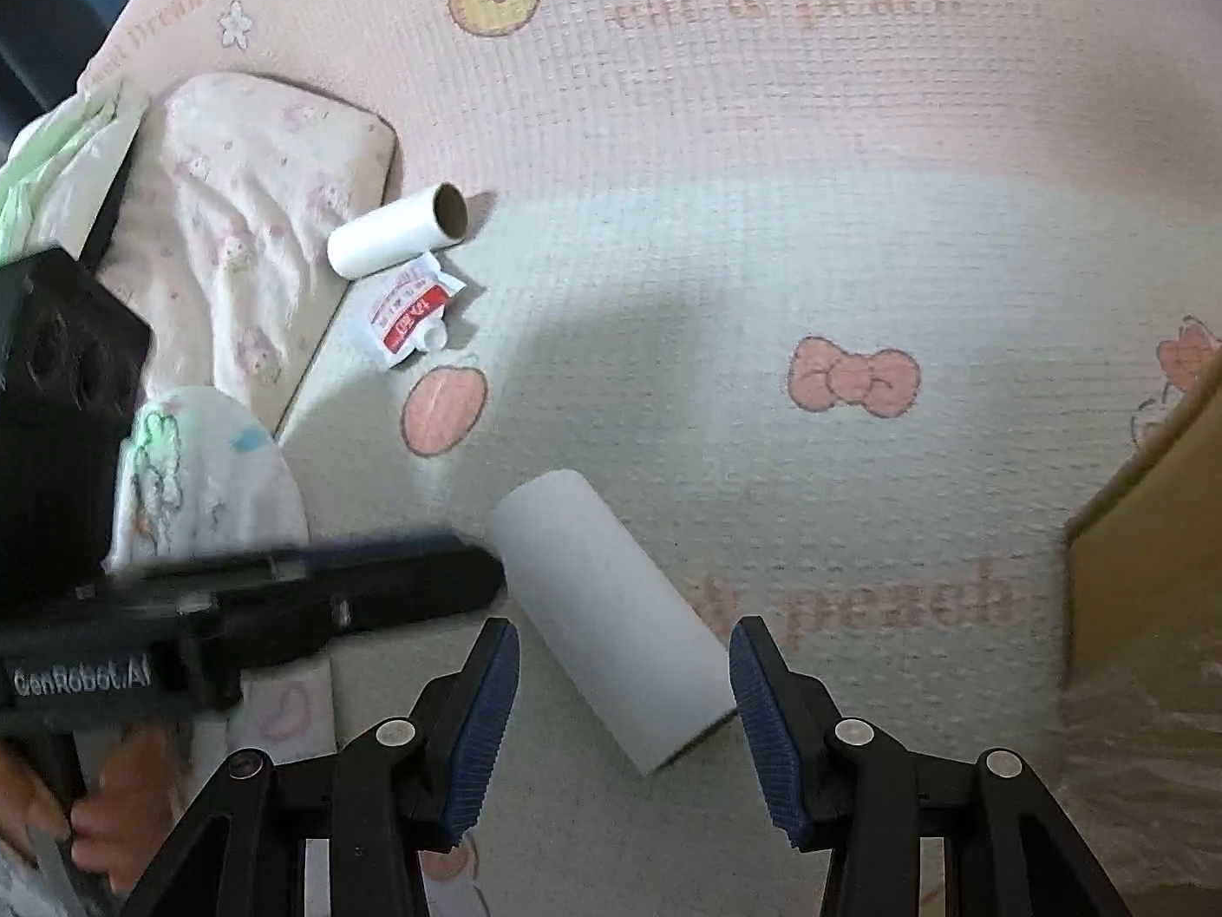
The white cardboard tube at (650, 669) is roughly 4.6 cm across.
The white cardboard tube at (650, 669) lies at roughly 16.0 cm from the camera.
